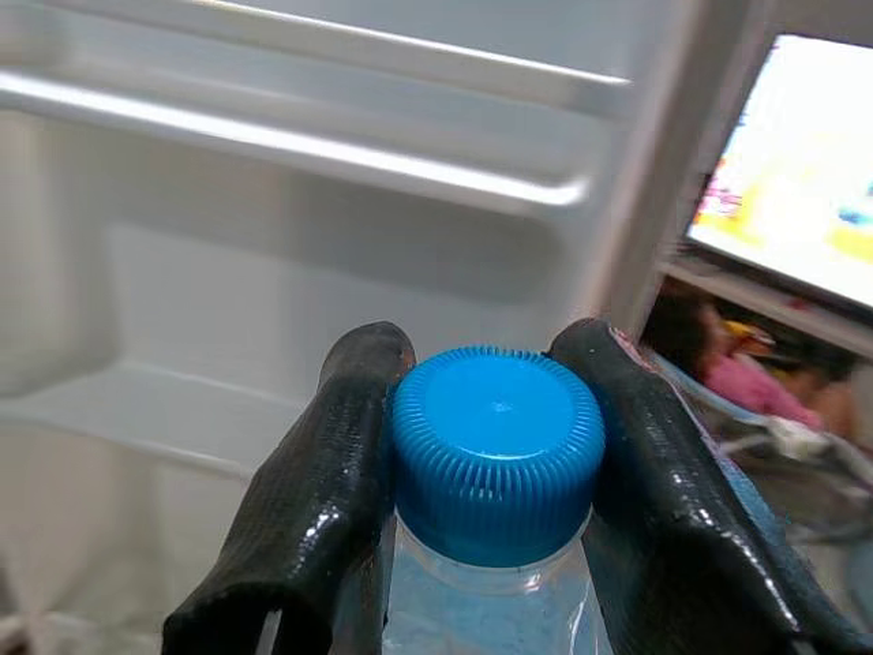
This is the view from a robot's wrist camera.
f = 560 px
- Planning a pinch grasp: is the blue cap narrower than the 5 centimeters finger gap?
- yes
